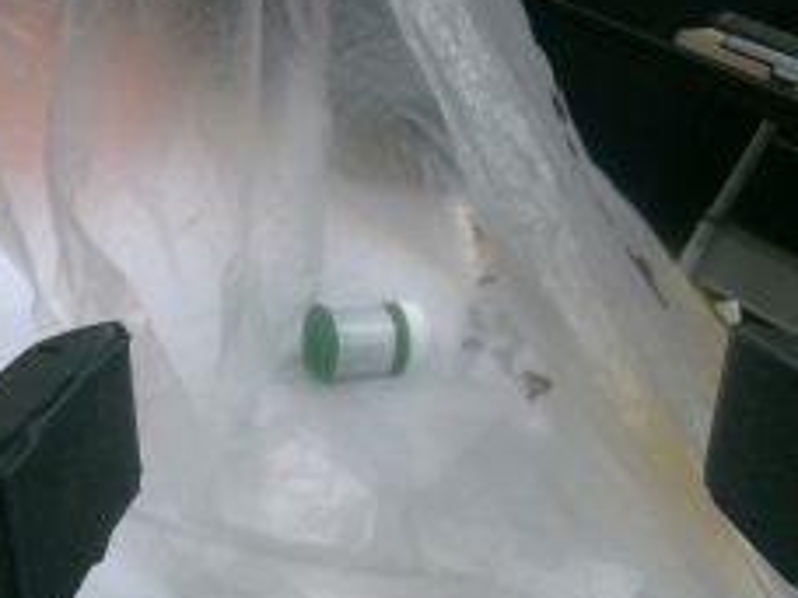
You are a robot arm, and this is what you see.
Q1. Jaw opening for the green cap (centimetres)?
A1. 3.5

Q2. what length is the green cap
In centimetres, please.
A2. 6.1

